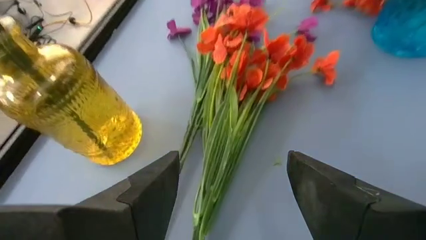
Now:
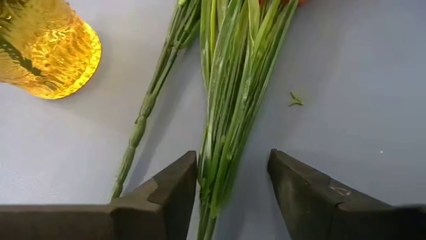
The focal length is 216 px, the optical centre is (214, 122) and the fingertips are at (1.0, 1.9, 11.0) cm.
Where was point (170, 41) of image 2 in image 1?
[192, 124]
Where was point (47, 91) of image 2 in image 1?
[105, 159]
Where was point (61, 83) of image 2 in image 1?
[116, 153]
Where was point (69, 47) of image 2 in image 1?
[123, 129]
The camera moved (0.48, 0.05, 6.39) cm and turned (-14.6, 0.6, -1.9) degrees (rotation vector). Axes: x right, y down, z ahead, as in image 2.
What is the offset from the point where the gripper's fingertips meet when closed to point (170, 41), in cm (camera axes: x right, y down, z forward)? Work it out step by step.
Match in image 1: (192, 124)
Lens distortion: small
Corrected for the turn = (192, 124) rotated by (14.6, -0.6, 1.9) degrees = (190, 67)
Disparity in y = 67 − 41 = 26 px
Pixels from centre = 67 − 122 = -55 px
Depth = (focal length × move down − pixels from centre × move ahead) / disparity = (216 × 0.05 − (-55) × 6.39) / 26 = (10.8 − (-351.45)) / 26 = 362.25 / 26 = 13.9 cm
Right of the camera = (x − centre x) × depth / focal length = (170 − 214) × 13.9 / 216 = -2.8 cm
Down from the camera = (y − centre y) × depth / focal length = (41 − 122) × 13.9 / 216 = -5.2 cm
Offset = (right, down, depth) − fingertips = (-2.8, -5.2, 13.9) − (1.0, 1.9, 11.0) = (-3.8, -7.1, 2.9) cm
Would the fingertips close on that exact spot? no
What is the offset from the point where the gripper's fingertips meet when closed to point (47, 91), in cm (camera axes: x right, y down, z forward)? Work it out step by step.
Match in image 1: (105, 159)
Lens distortion: small
Corrected for the turn = (105, 159) rotated by (14.6, -0.6, 1.9) degrees = (103, 100)
Disparity in x = 103 − 47 = 56 px
Pixels from centre = 103 − 214 = -111 px
Depth = (focal length × move right − pixels from centre × move ahead) / disparity = (216 × 0.48 − (-111) × 6.39) / 56 = (103.68 − (-709.29)) / 56 = 812.97 / 56 = 14.5 cm
Right of the camera ≈ -11.4 cm
Down from the camera ≈ -2.1 cm
Offset = (right, down, depth) − fingertips = (-11.4, -2.1, 14.5) − (1.0, 1.9, 11.0) = (-12.4, -4.0, 3.5) cm
Would the fingertips close on that exact spot? no
